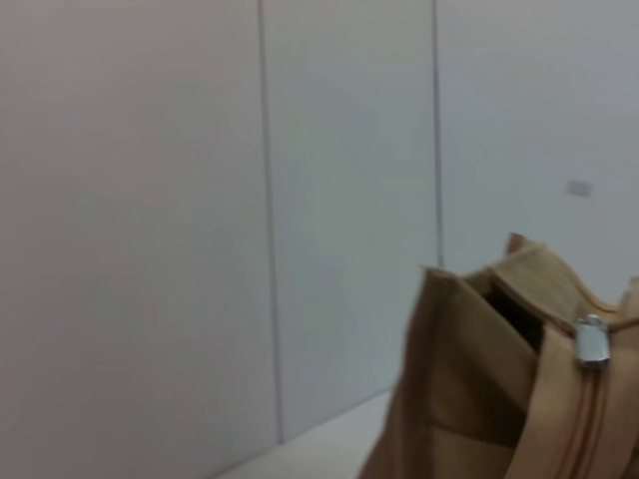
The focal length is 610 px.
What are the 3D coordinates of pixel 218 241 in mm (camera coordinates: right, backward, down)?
(-84, -541, 0)

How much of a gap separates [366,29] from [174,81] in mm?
336

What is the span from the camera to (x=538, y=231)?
872mm

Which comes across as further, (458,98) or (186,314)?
(458,98)

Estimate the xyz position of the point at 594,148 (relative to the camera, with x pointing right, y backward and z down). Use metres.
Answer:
(0.380, -0.829, -0.127)

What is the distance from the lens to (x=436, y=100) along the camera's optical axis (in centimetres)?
91.9

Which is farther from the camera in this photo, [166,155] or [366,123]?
[366,123]

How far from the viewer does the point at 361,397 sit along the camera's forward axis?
2.464 ft

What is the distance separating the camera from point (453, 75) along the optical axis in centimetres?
91.1

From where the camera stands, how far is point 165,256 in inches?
19.39

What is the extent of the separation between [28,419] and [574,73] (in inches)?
30.43

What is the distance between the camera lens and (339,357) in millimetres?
708

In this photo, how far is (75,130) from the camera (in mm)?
425

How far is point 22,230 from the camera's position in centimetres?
39.7

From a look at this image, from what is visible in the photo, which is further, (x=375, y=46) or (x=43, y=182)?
(x=375, y=46)

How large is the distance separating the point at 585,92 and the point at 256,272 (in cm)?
54.0

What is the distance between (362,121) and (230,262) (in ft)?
0.938
